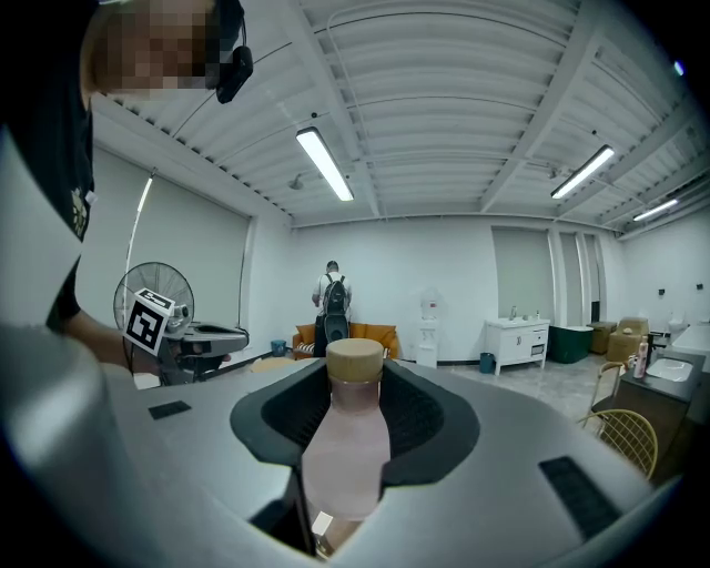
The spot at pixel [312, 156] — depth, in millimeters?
about 1401 millimeters

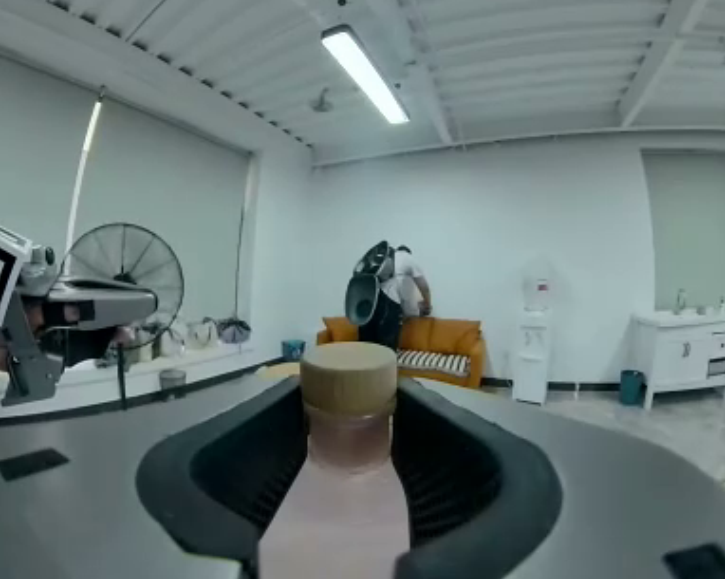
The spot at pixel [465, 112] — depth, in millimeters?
about 2654 millimeters

